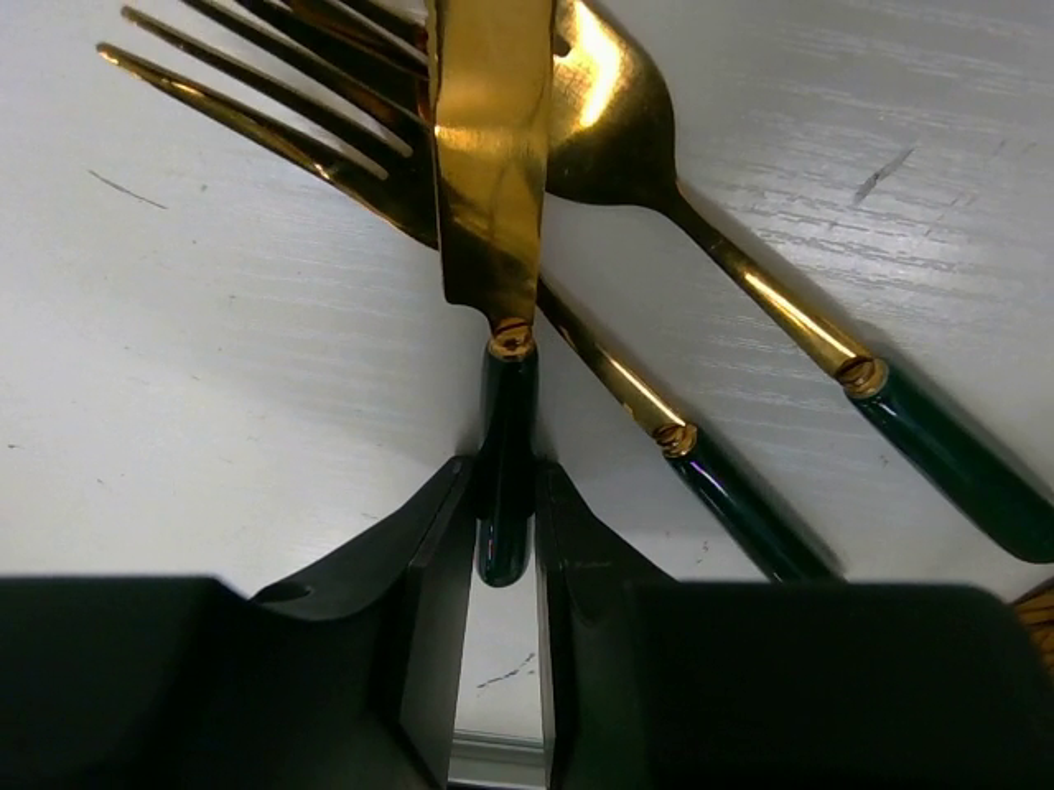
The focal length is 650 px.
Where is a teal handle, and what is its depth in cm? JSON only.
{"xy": [960, 464], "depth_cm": 12.9}
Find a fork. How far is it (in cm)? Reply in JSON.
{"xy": [763, 525], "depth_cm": 14.8}
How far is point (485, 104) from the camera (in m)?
0.09
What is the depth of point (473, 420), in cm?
13.8
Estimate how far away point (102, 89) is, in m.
0.09
